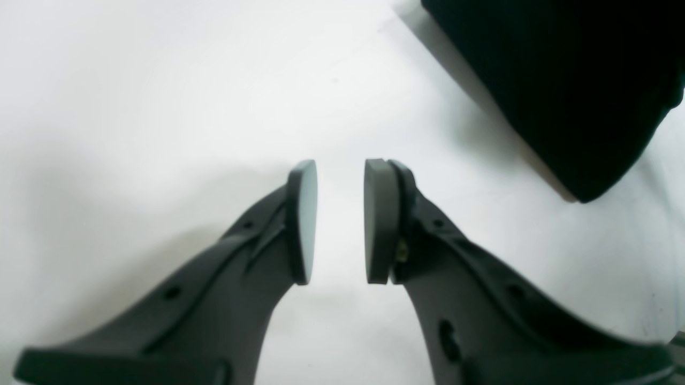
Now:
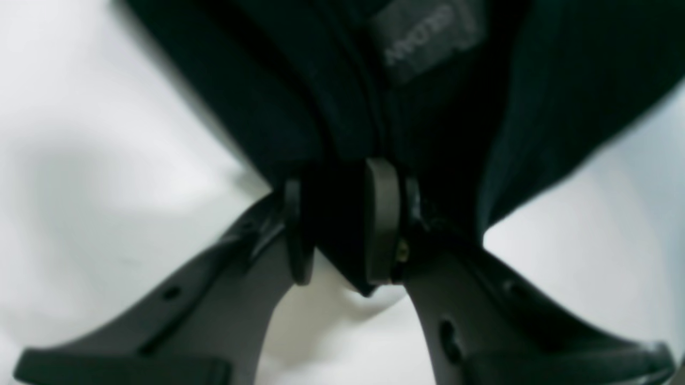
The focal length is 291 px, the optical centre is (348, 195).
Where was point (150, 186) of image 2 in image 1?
[351, 38]
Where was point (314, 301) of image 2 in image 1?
[437, 145]
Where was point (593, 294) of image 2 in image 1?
[634, 211]
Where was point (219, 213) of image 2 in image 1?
[391, 66]
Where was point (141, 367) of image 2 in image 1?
on the gripper
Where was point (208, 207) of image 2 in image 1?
[385, 61]
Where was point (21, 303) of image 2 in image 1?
[238, 89]
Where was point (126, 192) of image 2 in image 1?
[334, 38]
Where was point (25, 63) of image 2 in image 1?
out of view
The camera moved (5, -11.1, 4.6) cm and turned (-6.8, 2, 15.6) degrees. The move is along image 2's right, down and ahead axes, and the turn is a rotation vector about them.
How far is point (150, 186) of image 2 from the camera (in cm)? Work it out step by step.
In image 1: (351, 38)
Lens distortion: small
Without the rotation = (351, 38) rotated by (6.8, -2, -15.6) degrees = (290, -3)
Parallax in y = -3 - 186 = -189 px
Pixels from centre = -3 - 195 = -198 px
Depth = (focal length * move down - pixels from centre * move ahead) / parallax = (291 * (-11.1) - (-198) * 4.6) / (-189) = (-3230.1 - (-910.8)) / (-189) = -2319.3 / (-189) = 12.3 cm
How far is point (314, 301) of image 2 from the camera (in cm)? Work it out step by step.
In image 1: (437, 145)
Lens distortion: small
Without the rotation = (437, 145) rotated by (6.8, -2, -15.6) degrees = (407, 88)
Parallax in y = 88 - 301 = -213 px
Pixels from centre = 88 - 195 = -107 px
Depth = (focal length * move down - pixels from centre * move ahead) / parallax = (291 * (-11.1) - (-107) * 4.6) / (-213) = (-3230.1 - (-492.2)) / (-213) = -2737.9 / (-213) = 12.9 cm
